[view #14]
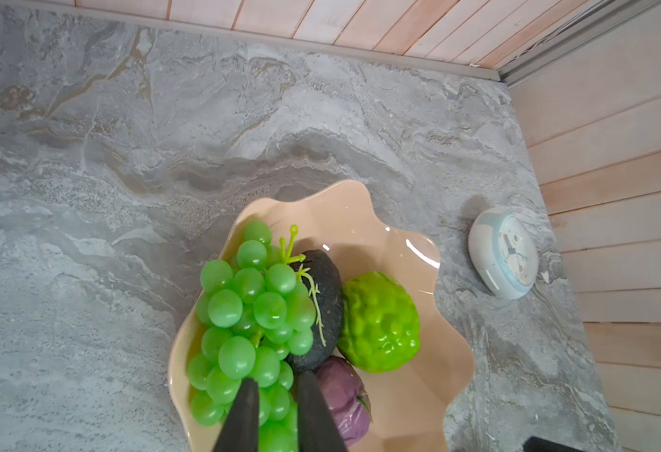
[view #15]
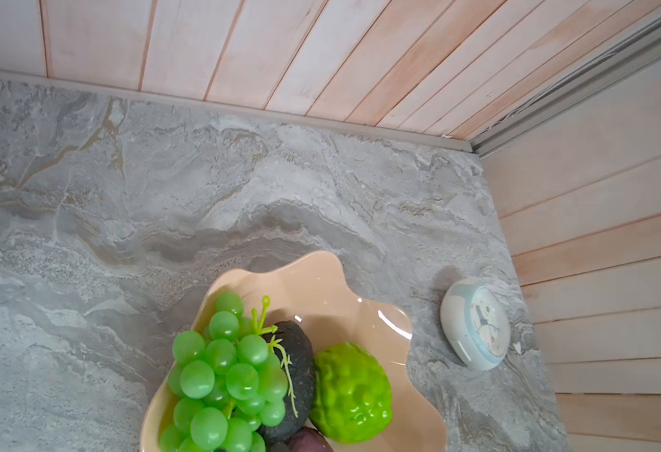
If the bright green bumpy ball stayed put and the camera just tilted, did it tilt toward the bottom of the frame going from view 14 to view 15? no
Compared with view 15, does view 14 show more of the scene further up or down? down
